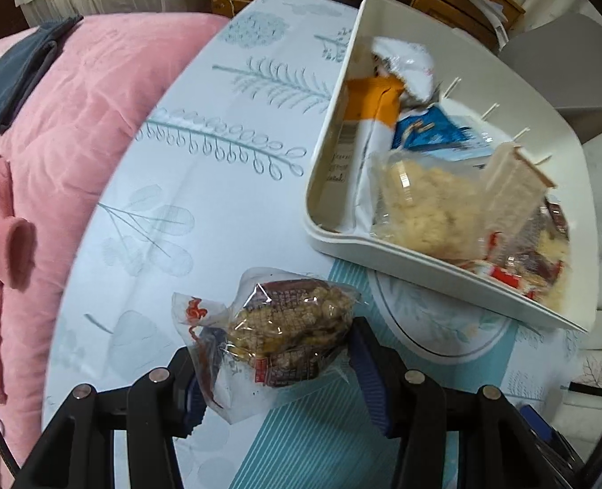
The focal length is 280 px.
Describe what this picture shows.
A black gripper is at a clear-wrapped snack on a leaf-patterned table surface, next to a white bin of packaged snacks, with pink fabric off to the left.
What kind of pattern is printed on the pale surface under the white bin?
leaves and plant sprigs
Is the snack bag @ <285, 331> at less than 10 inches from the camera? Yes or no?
Yes.
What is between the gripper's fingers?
a clear-wrapped snack packet
